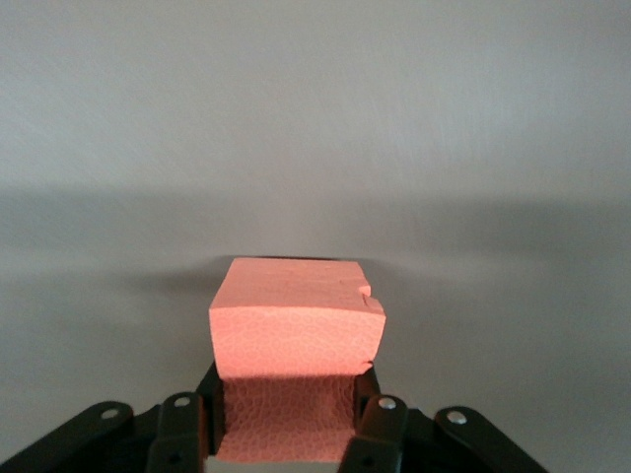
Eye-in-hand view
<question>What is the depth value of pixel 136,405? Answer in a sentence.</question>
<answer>Relative to the camera, pixel 136,405 sits at a depth of 20.7cm.</answer>
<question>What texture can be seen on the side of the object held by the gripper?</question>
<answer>It has a pebbled texture with small, irregular cells.</answer>
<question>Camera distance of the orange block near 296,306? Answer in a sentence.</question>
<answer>Relative to the camera, the orange block near 296,306 sits at a depth of 12.7cm.</answer>
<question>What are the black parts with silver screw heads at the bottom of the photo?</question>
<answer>They are the fingers of a gripper.</answer>
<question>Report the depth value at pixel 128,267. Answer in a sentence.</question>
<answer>From the look of it, pixel 128,267 is 19.6cm from the camera.</answer>
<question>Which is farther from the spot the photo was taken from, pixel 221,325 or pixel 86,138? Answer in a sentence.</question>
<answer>Comparing how far pixel 221,325 and pixel 86,138 are from the camera, the farther is pixel 86,138.</answer>
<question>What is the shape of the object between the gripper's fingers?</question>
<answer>It is roughly a rectangular block, with a piece missing near one corner.</answer>
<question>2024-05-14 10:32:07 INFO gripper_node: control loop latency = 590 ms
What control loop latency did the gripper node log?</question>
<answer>The gripper node logged a control loop latency of 590 ms.</answer>
